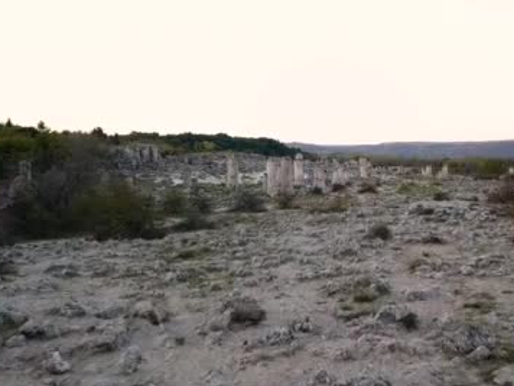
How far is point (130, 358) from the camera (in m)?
7.598
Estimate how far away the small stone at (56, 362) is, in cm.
740.2
